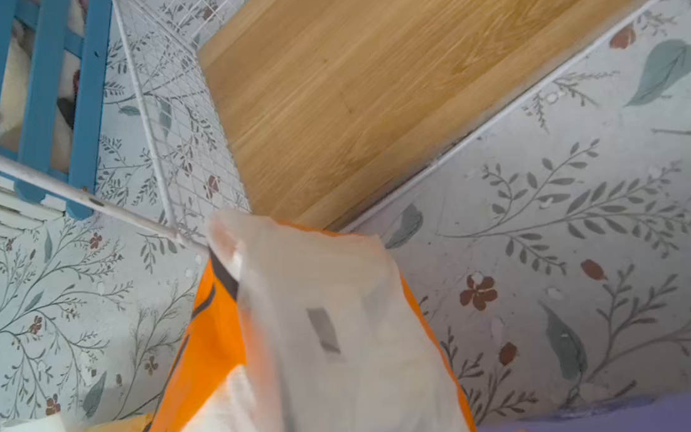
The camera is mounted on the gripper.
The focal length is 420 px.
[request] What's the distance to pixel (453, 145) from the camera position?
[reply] about 23.2 centimetres
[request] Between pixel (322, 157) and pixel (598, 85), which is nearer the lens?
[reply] pixel (598, 85)
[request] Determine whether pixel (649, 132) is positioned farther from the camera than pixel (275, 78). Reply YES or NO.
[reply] NO
